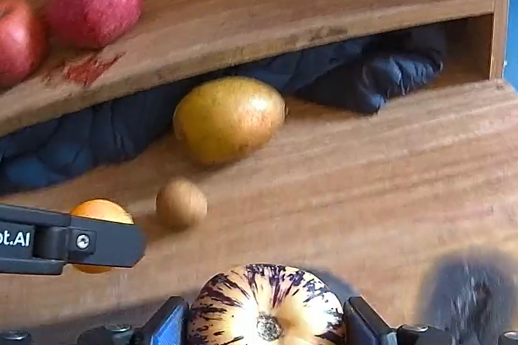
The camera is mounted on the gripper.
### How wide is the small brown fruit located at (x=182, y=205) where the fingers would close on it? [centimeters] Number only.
3.0

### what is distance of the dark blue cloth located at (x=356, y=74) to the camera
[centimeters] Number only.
30.3

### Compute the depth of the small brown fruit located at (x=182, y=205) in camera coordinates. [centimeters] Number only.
26.1

